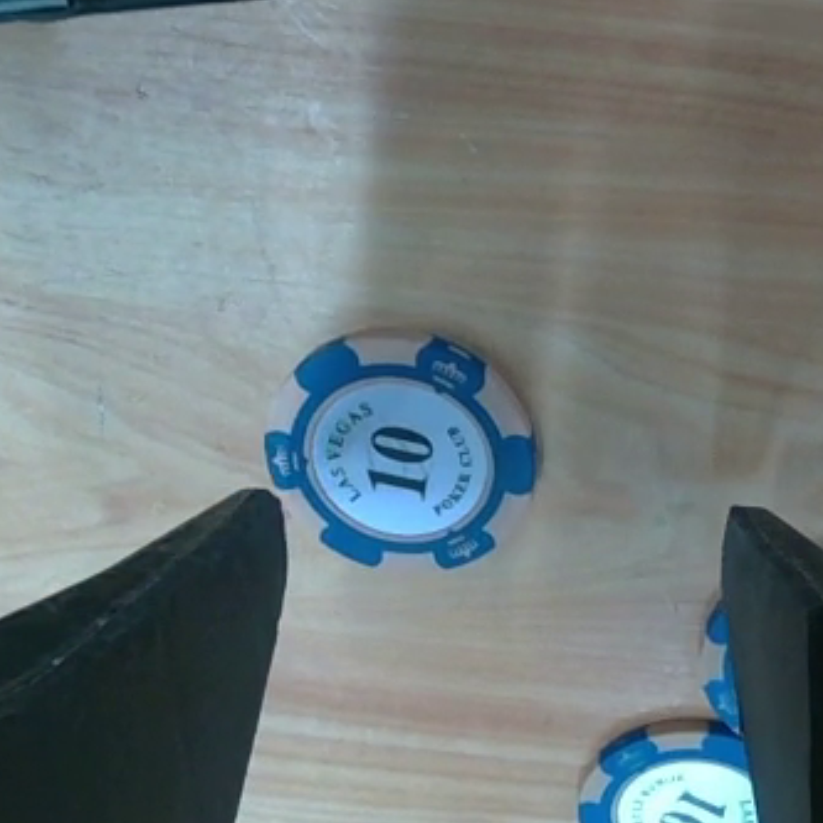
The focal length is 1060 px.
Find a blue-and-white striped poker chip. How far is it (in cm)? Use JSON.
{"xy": [401, 438], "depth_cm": 15.5}
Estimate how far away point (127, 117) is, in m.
0.14
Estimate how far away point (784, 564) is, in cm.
11.1
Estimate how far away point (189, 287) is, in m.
0.15
